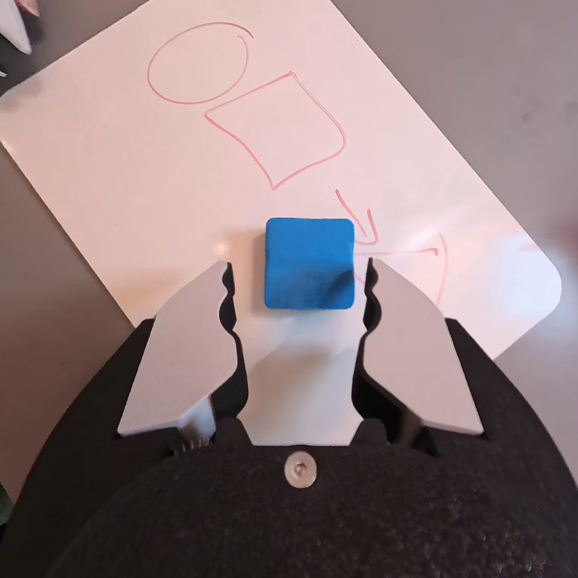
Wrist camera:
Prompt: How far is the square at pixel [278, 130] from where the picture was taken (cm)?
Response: 17.4 cm or so.

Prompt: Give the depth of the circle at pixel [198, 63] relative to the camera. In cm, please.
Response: Somewhere near 17.8 cm.

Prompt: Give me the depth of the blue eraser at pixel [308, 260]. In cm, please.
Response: Somewhere near 14.5 cm.

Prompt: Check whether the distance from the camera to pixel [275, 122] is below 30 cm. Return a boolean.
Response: True

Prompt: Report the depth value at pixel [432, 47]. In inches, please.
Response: It's about 6.9 in away.

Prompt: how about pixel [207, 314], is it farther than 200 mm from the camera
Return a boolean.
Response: False

